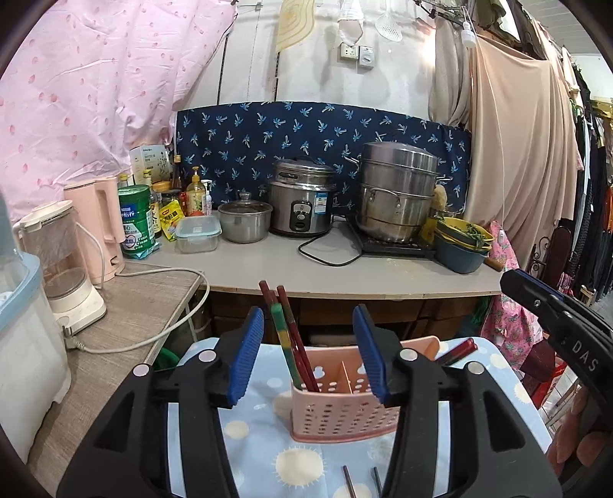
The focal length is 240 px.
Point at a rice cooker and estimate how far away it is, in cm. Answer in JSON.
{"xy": [301, 187], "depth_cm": 75.9}
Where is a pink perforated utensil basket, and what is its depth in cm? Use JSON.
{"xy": [341, 414], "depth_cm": 21.1}
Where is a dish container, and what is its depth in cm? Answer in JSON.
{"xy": [196, 234], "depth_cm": 63.9}
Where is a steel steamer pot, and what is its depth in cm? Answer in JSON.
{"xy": [397, 177], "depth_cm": 66.4}
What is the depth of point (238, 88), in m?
0.922
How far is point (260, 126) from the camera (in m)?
0.919
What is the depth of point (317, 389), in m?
0.244
